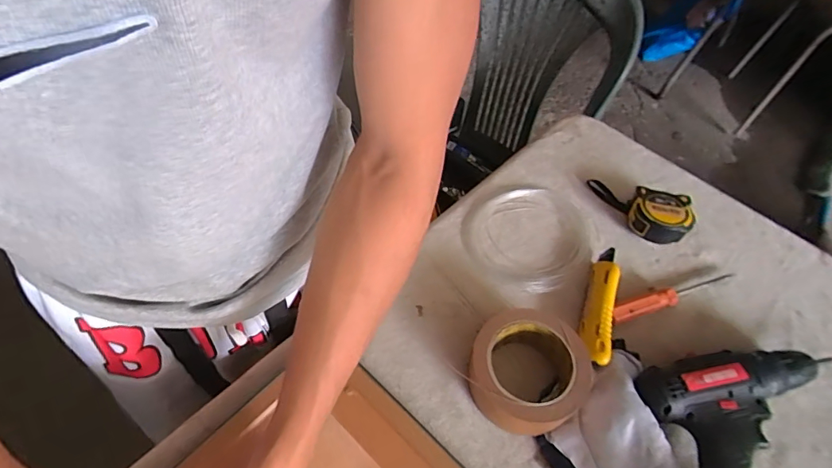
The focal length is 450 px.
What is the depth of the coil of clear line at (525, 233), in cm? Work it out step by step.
Edges: (461, 240), (590, 240)
Real span parallel to the image plane ≈ 15.8 cm
Span in pixels = 590 − 461 = 129 px
Distance from the camera = focal length × real span ÷ span in pixels = 450 × 15.8 ÷ 129 = 55.1 cm
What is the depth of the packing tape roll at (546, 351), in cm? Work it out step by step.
Edges: (467, 373), (594, 373)
Real span parallel to the image plane ≈ 12.2 cm
Span in pixels = 594 − 467 = 127 px
Distance from the camera = focal length × real span ÷ span in pixels = 450 × 12.2 ÷ 127 = 43.2 cm
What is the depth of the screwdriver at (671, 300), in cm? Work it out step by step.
Edges: (613, 315), (734, 274)
Real span parallel to the image plane ≈ 14.4 cm
Span in pixels = √((734 − 613)² + (315 − 274)²) = 128 px
Distance from the camera = focal length × real span ÷ span in pixels = 450 × 14.4 ÷ 128 = 50.6 cm
